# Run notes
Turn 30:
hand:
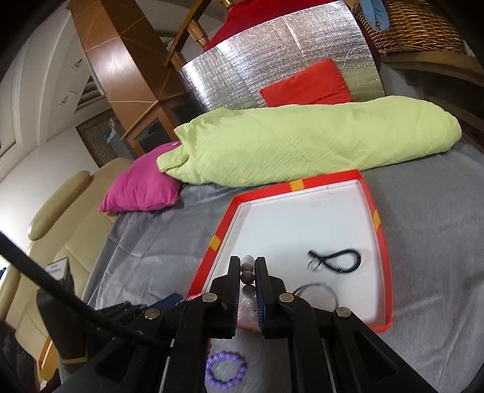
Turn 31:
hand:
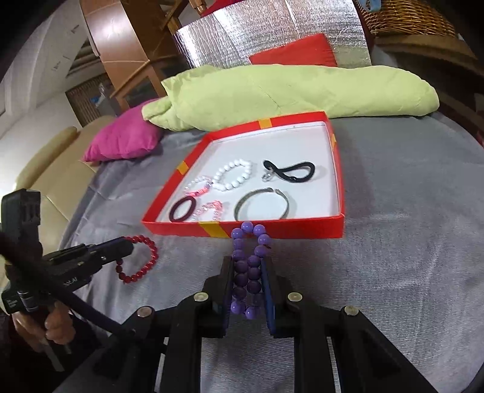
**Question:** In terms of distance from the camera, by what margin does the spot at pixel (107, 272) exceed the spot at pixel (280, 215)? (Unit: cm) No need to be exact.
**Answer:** About 6 cm

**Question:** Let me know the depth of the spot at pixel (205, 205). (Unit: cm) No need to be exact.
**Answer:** About 25 cm

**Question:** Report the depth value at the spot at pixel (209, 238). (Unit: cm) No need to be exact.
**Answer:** About 21 cm

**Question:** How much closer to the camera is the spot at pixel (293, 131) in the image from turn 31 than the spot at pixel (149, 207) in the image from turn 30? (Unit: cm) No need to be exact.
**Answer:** 30 cm

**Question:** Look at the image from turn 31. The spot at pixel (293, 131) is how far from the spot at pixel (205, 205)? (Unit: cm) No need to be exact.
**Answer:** About 22 cm

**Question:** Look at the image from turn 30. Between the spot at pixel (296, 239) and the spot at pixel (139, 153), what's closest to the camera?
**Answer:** The spot at pixel (296, 239)

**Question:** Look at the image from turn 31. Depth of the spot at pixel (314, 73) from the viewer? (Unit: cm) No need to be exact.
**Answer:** About 31 cm

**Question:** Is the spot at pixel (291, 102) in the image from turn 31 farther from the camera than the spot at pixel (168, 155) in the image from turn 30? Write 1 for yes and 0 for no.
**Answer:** 0

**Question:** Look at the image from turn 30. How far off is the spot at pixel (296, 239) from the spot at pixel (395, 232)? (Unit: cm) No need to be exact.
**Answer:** About 15 cm

